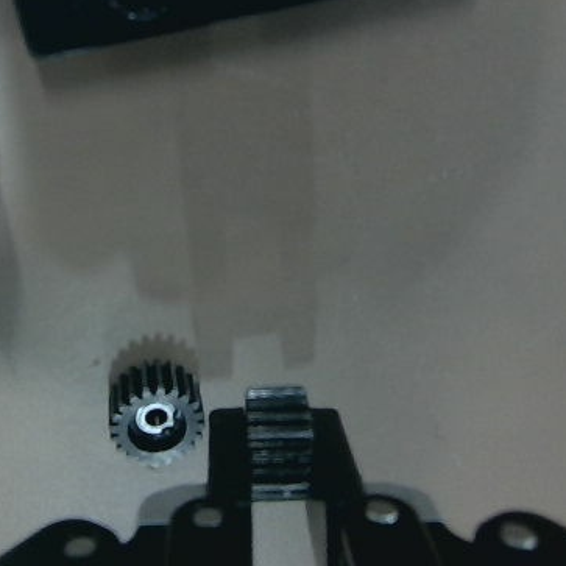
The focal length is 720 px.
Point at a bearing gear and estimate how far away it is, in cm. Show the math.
Position in the image: (156, 406)
Endpoints: (156, 362), (156, 466)
Apparent size = 466 - 362 = 104 px
Real size ≈ 2.4 cm
Depth = focal length · real size / apparent size = 720 · 2.4 / 104 = 16.6 cm
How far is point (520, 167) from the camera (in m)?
0.163
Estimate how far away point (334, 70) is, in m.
0.148
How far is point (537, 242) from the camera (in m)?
0.171
